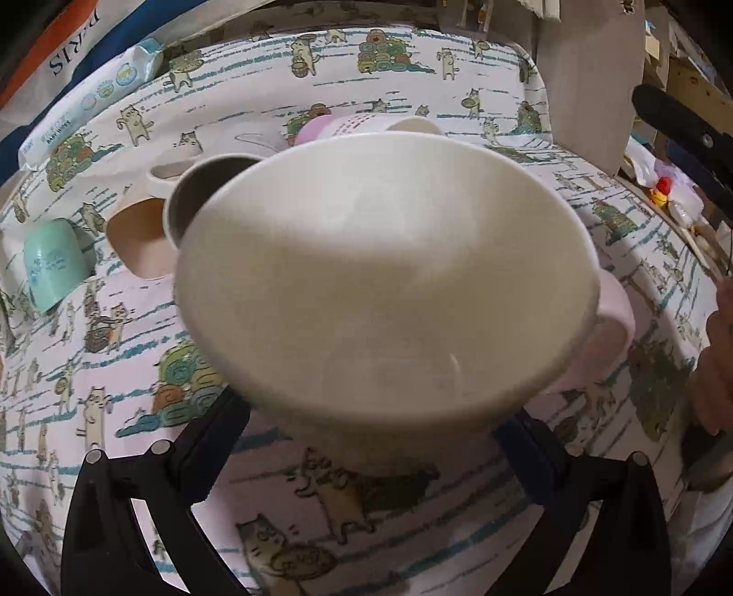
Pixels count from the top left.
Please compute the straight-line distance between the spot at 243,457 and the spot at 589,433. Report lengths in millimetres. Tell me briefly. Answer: Looks like 166 mm.
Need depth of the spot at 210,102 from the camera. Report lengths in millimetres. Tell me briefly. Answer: It's 204 mm away.
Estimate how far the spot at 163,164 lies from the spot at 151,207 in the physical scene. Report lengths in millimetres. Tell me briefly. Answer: Looks like 58 mm.
